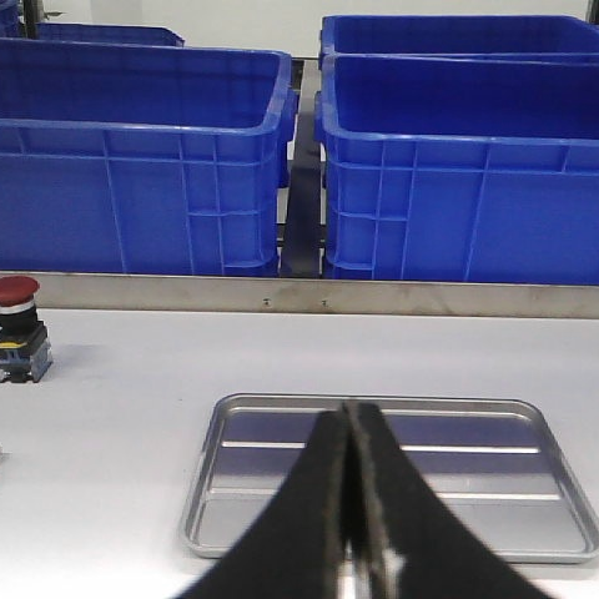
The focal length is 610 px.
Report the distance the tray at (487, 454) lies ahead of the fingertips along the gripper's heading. Around 0.252 metres forward.
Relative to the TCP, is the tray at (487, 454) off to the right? yes
